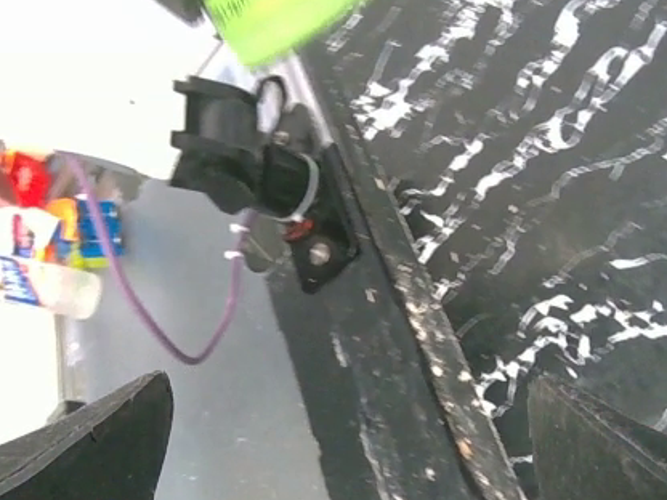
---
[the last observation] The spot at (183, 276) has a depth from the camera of 0.729 metres.
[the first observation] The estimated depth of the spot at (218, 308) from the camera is 0.659 metres.
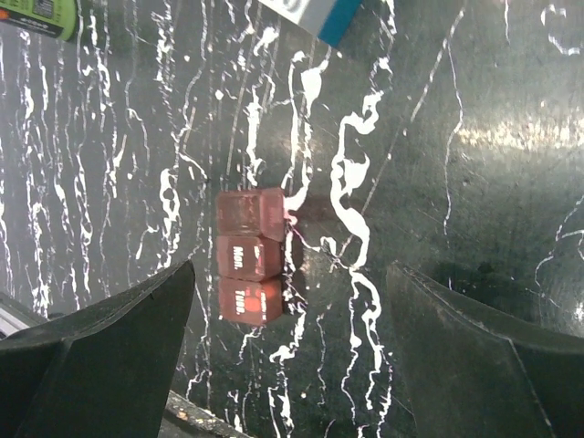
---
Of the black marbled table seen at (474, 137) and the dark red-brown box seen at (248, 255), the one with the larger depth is the dark red-brown box.
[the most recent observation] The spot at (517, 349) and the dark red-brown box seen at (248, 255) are 0.176 metres apart.
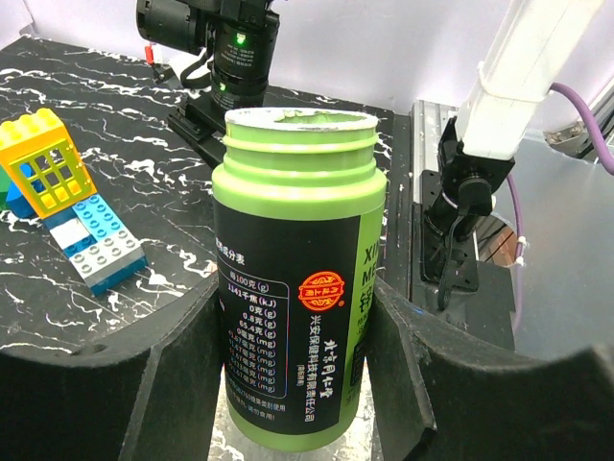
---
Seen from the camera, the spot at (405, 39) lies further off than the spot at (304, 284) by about 0.520 metres.
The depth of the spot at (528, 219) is 0.545 metres.
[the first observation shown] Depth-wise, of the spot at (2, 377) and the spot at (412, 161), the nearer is the spot at (412, 161).
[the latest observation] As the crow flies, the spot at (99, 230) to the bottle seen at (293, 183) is 0.383 metres.
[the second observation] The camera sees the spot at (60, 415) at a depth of 0.066 metres.
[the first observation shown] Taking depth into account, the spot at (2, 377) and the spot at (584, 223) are 1.064 metres apart.
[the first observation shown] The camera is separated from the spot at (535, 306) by 0.399 metres.
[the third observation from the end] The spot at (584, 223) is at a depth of 0.391 metres.
